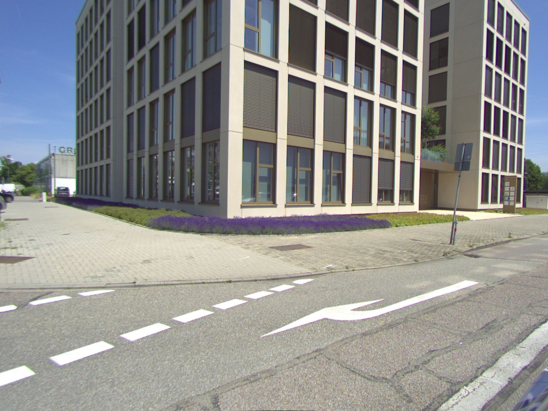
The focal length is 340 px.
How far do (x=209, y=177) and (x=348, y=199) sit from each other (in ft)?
27.8

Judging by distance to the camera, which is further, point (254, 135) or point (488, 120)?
point (488, 120)

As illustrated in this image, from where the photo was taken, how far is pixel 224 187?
614 inches

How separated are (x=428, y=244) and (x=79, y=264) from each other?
1039cm

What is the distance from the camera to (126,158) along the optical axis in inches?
1108

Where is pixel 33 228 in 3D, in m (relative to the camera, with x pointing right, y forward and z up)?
(-9.06, 13.03, -0.83)

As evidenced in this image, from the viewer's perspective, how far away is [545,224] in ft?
66.9

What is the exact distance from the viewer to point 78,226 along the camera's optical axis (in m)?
13.6

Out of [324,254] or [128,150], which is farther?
[128,150]

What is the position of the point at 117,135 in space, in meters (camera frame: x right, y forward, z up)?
(-14.44, 31.74, 6.25)

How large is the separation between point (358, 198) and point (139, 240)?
14.5 meters

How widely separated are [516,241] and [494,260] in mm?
5725

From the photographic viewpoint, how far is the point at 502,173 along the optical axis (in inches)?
1447

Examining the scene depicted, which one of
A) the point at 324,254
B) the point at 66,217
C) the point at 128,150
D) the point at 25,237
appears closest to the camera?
the point at 324,254

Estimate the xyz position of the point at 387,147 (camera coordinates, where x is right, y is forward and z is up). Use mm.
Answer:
(9296, 27510, 4558)

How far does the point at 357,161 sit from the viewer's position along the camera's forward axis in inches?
840

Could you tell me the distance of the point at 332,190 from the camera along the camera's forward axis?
65.7 feet

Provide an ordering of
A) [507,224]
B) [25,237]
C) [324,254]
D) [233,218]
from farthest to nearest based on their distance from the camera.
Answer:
[507,224] > [233,218] > [25,237] > [324,254]

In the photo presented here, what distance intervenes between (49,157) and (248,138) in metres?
61.6

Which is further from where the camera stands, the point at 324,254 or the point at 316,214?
the point at 316,214

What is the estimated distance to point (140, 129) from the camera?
25.7 m

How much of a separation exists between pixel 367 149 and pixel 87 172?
3321 centimetres

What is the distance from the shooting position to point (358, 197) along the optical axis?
21523 mm
